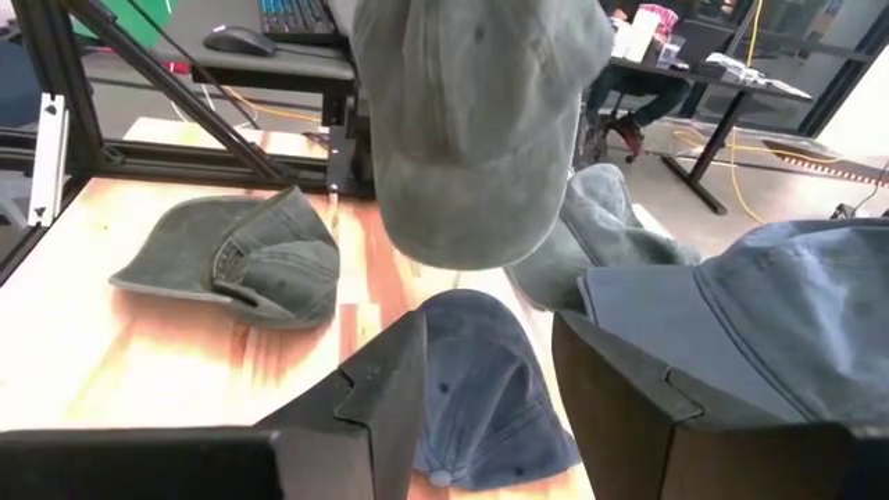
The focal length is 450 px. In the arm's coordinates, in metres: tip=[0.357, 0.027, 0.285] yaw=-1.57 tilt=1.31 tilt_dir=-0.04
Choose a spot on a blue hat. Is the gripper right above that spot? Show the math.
Blue hat: at (764, 320)
Going straight down, the gripper lands: below the image
Gap right in the image ≈ 0.181 m
Gap up in the image ≈ 0.108 m
Image right, in the arm's axes = (cos(yaw), sin(yaw)) = (cos(-1.57), sin(-1.57)) = (0.001, -1.000)
Image up, in the arm's axes = (-sin(yaw), cos(yaw)) = (1.000, 0.001)
Move = gap right × image right + gap up × image up = 0.181 × (0.001, -1.000) + 0.108 × (1.000, 0.001) = (0.108, -0.181) m
Target = tip + move = (0.357, 0.027) + (0.108, -0.181) = (0.465, -0.154) m
Distance to move = √(0.108² + (-0.181)²) = 0.211 m
Lined up (within 0.02 m)? 0.211 ≥ 0.02, so no
